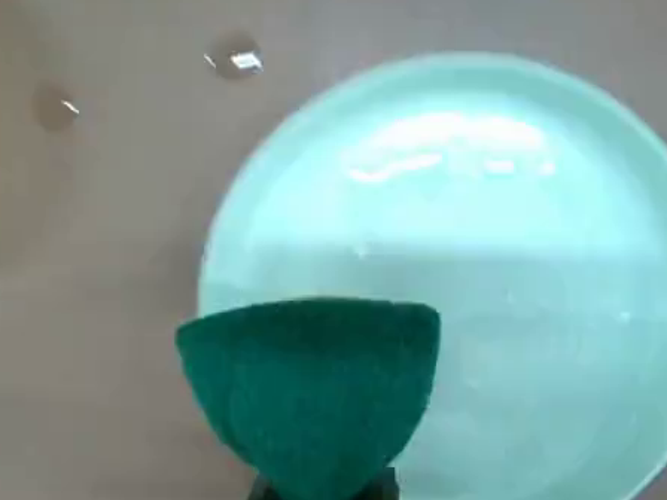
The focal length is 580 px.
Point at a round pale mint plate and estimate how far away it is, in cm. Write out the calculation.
Location: (581, 326)
Edge pixels: (313, 101), (660, 471)
Apparent size = √((660 − 313)² + (471 − 101)²) = 507 px
Actual size ≈ 18.2 cm
Distance from the camera = focal length × actual size ÷ apparent size = 580 × 18.2 ÷ 507 = 20.8 cm
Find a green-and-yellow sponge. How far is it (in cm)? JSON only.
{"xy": [314, 381], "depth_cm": 13.4}
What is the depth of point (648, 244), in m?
0.206
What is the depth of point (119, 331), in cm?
23.7
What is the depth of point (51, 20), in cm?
21.2
